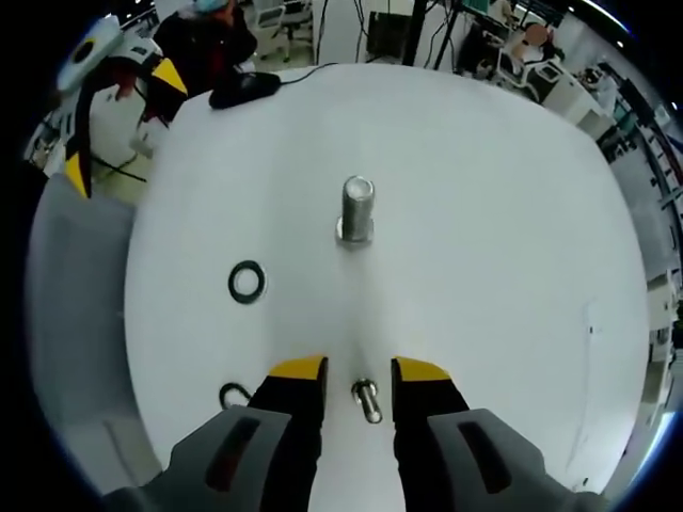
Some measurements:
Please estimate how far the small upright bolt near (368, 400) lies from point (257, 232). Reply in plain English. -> The vector from the small upright bolt near (368, 400) to point (257, 232) has a length of 0.157 m.
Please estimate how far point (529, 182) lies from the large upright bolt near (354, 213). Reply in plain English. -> The vector from point (529, 182) to the large upright bolt near (354, 213) has a length of 0.262 m.
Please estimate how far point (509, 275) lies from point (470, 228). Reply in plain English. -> The vector from point (509, 275) to point (470, 228) has a length of 0.062 m.
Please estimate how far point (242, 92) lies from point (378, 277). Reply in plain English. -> The vector from point (242, 92) to point (378, 277) has a length of 0.299 m.
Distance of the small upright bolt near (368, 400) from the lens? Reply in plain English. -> The estimated depth of the small upright bolt near (368, 400) from the camera is 0.121 m.
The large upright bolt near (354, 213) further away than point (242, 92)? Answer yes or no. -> no
